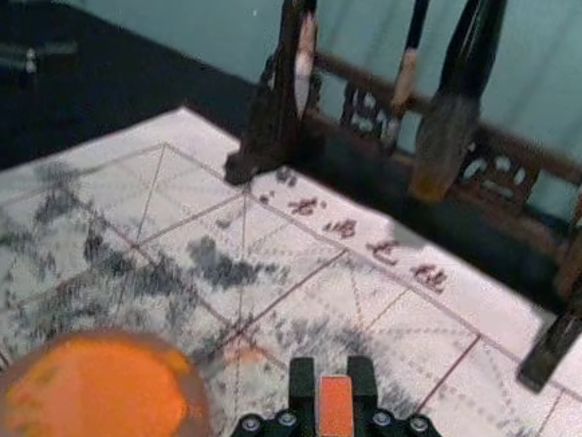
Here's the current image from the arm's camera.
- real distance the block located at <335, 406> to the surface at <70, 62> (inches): 10.8
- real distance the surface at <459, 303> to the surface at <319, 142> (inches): 7.8
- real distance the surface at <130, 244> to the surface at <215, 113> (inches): 8.1
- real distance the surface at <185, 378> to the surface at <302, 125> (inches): 8.8
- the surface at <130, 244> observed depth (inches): 13.8
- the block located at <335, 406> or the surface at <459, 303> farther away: surface at <459, 303>
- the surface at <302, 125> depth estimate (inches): 16.1
